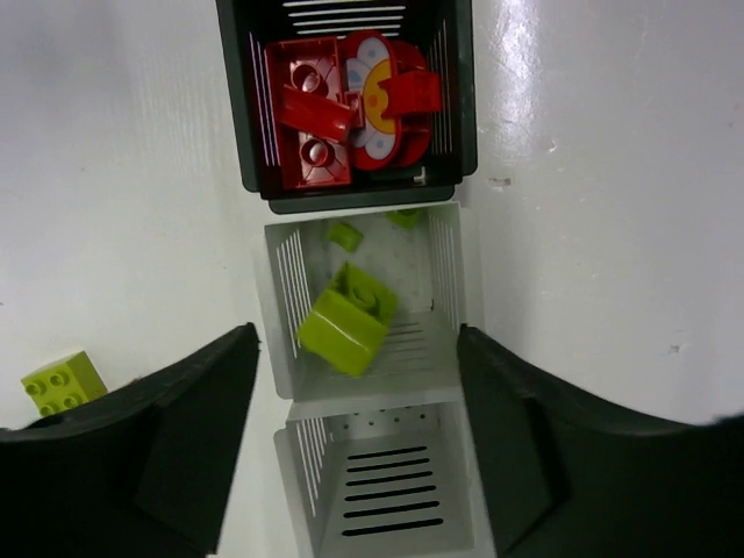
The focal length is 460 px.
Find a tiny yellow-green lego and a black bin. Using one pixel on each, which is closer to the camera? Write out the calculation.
Tiny yellow-green lego: at (65, 384), depth ≈ 27.3 cm
Black bin: at (437, 26), depth ≈ 18.1 cm
Compare the depths: 18.1 < 27.3
Answer: black bin
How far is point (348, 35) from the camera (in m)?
0.208
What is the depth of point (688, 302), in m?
0.286
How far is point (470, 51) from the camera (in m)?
0.156
